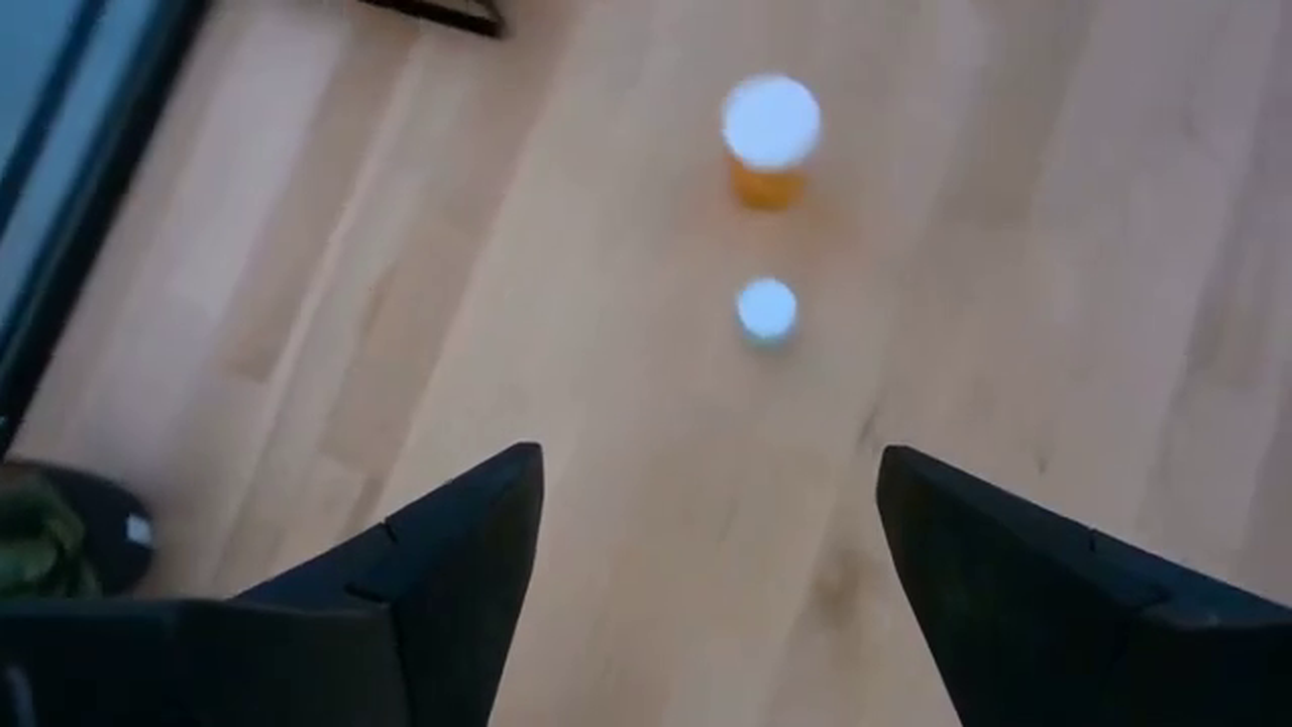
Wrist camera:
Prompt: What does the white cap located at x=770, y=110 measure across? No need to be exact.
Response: ~2 inches

